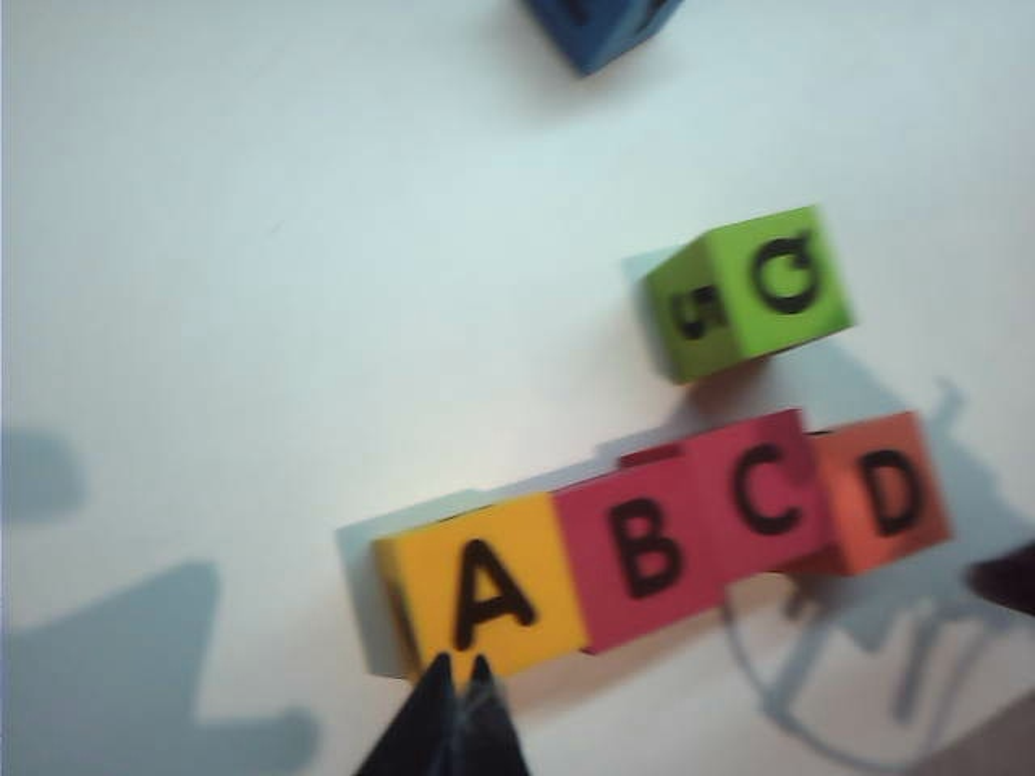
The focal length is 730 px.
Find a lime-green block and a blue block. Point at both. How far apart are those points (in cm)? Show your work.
Lime-green block: pixel (747, 293), depth ≈ 26.7 cm
Blue block: pixel (597, 25), depth ≈ 29.1 cm
Offset in the image plane ≈ 12.1 cm
Depth offset = 29.1 - 26.7 = 2.4 cm
Straight-line distance = sqrt(offset in the image plane^2 + depth offset^2) = sqrt(12.1^2 + 2.4^2) = 12.3 cm
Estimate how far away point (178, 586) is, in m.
0.239
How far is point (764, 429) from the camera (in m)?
0.260
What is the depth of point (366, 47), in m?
0.288
